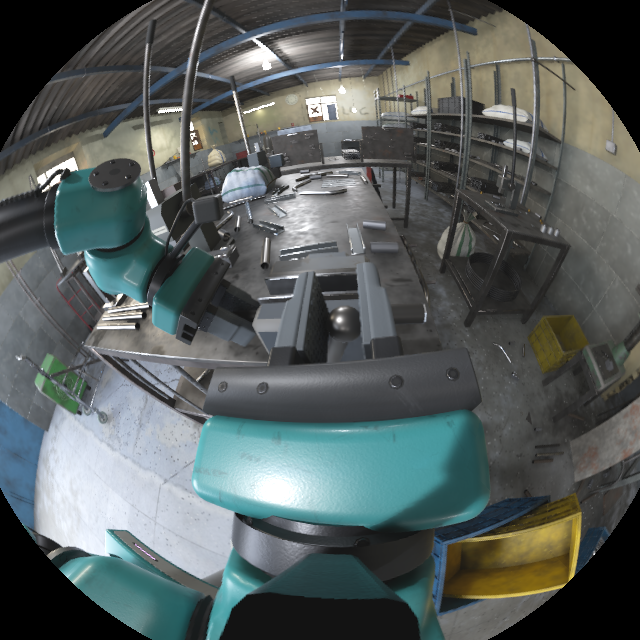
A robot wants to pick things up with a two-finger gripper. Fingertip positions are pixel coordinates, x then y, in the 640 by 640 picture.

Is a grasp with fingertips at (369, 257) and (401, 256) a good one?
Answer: No

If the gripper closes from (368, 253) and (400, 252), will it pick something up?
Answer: Yes

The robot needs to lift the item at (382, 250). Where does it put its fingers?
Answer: [[364, 250], [402, 251]]

